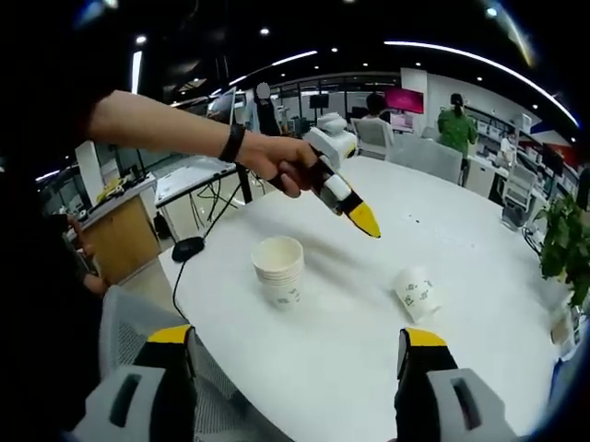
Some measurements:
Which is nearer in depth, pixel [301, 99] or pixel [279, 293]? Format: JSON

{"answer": "pixel [279, 293]"}

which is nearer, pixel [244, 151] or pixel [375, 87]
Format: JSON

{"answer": "pixel [244, 151]"}

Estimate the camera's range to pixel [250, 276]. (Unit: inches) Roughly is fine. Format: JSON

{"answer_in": 15}

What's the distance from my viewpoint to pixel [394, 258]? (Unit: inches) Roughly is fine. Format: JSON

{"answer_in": 16}

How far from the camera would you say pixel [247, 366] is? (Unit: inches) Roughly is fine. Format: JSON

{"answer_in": 9}

